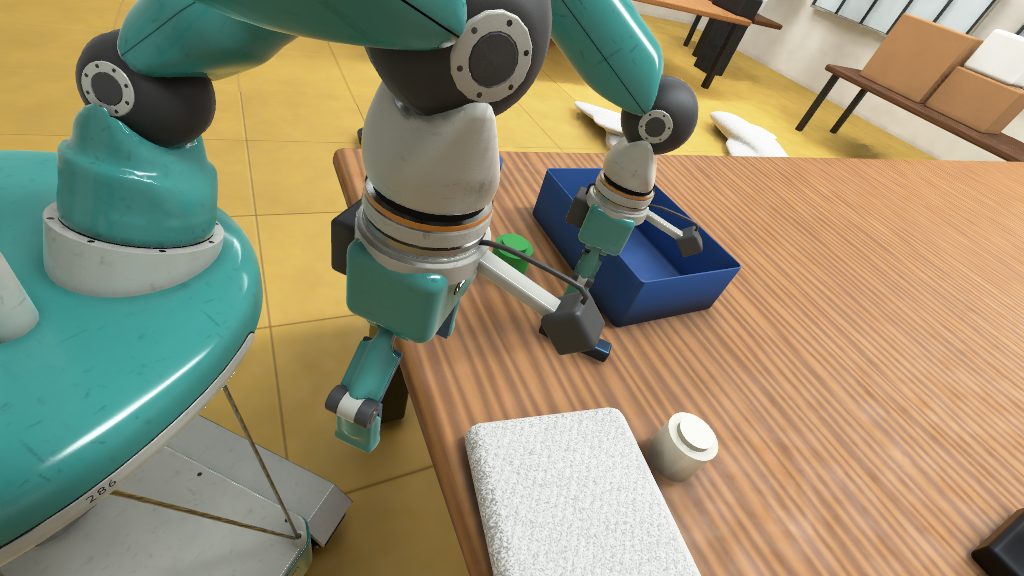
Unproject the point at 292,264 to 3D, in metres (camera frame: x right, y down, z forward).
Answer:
(-0.808, -0.087, 1.695)

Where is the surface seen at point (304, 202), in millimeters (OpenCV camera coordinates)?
(-887, -366, 1969)

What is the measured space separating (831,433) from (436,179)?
73.2 cm

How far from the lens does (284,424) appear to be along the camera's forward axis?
1263mm

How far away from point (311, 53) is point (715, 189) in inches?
118.46

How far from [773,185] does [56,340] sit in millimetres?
1513

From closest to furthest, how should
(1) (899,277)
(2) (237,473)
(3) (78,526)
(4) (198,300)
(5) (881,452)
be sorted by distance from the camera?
(4) (198,300)
(5) (881,452)
(3) (78,526)
(2) (237,473)
(1) (899,277)

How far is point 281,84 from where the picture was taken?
8.827 feet

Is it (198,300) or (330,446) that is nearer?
(198,300)

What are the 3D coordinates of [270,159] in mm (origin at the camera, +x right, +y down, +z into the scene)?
(-1118, -595, 2131)

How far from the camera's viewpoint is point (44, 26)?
248.8cm

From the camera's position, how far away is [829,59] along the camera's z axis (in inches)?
250.98

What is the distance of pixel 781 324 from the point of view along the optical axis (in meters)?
0.83

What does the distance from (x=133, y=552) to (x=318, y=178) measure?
1641 millimetres

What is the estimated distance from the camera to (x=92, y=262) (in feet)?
1.48

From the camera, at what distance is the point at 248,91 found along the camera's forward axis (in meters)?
2.53

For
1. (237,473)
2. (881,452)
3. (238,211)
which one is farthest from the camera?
(238,211)

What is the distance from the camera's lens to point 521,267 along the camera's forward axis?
2.297 ft

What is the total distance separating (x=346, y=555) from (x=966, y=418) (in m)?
1.25

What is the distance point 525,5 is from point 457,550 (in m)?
1.25

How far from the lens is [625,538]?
1.453ft

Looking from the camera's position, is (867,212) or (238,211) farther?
(238,211)

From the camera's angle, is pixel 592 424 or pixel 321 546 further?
pixel 321 546
